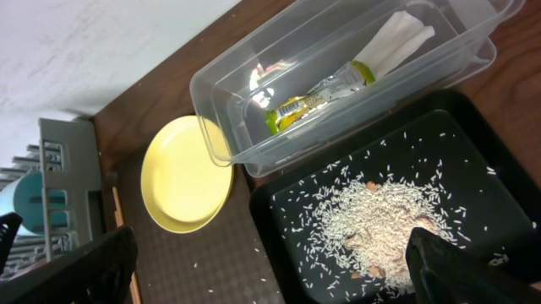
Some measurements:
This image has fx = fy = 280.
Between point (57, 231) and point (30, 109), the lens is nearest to point (57, 231).
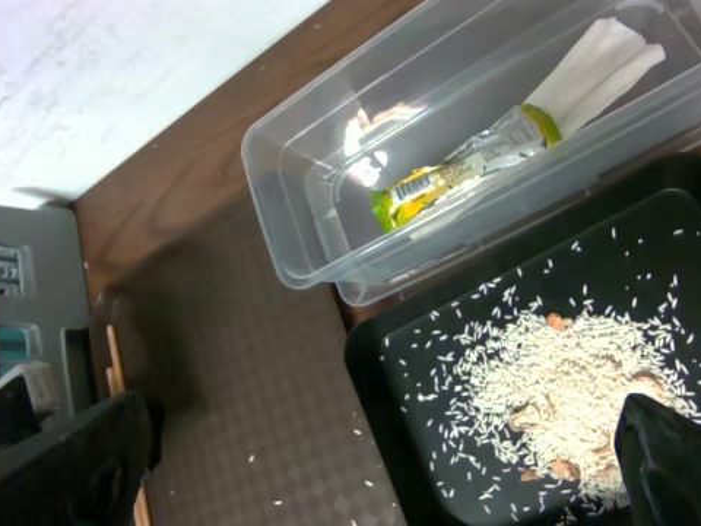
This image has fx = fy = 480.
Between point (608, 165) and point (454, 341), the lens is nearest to point (608, 165).
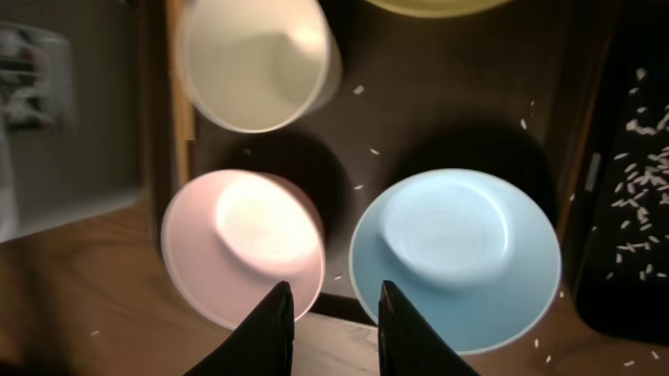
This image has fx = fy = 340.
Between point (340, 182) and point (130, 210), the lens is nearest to point (340, 182).
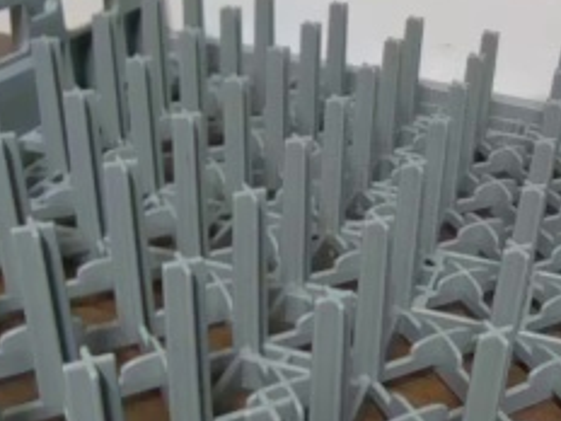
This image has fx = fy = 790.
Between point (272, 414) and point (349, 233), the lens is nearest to point (272, 414).
